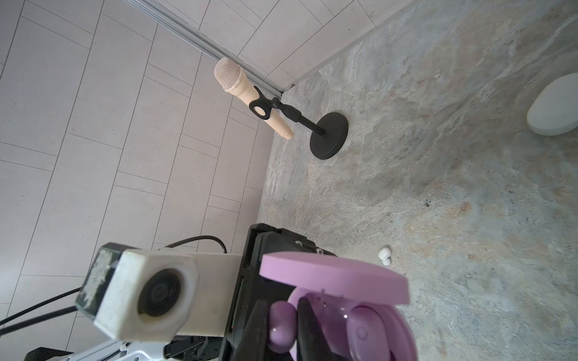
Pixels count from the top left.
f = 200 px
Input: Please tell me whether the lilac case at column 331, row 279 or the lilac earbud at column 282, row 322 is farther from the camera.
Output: The lilac earbud.
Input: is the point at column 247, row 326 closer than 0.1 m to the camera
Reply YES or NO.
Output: YES.
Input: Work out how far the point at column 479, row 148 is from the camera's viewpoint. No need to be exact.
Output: 0.28 m.
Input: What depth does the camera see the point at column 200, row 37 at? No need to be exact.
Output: 0.65 m.
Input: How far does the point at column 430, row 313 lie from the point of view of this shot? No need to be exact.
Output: 0.29 m.
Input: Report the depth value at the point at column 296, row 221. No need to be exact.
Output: 0.56 m.
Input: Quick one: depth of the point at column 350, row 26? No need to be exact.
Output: 0.50 m.
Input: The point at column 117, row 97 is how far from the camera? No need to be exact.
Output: 0.57 m.
